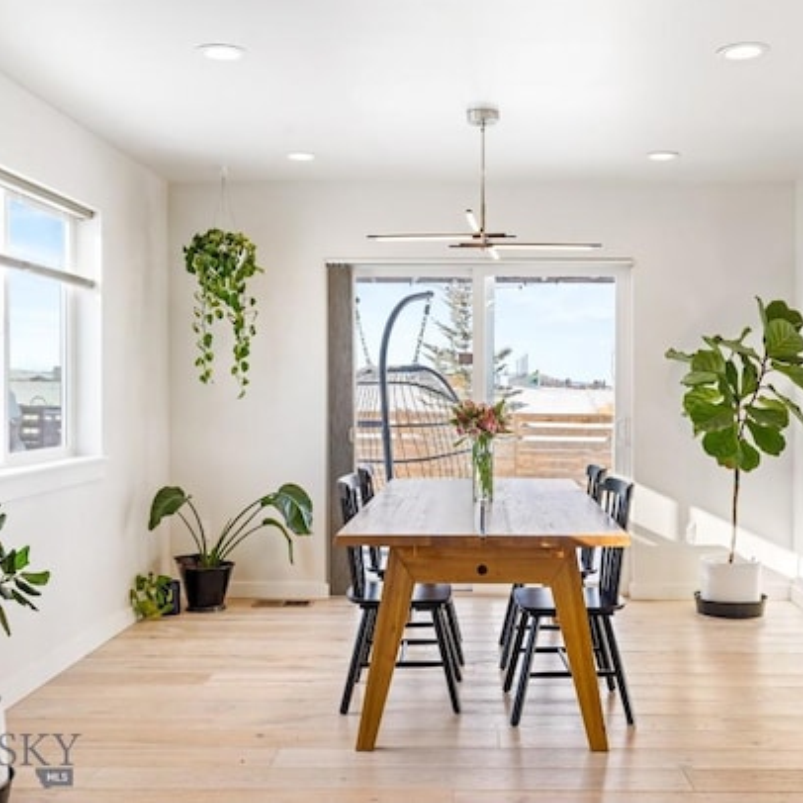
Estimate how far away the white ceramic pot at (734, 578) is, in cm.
534.4
